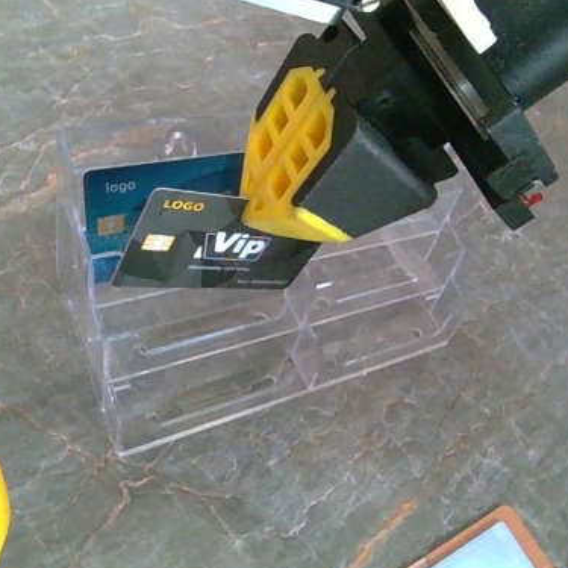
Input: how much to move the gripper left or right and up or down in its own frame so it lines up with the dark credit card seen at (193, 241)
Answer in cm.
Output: You'd move 4 cm left and 2 cm down.
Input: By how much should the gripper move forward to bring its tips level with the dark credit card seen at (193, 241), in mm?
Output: 142 mm along the approach axis.
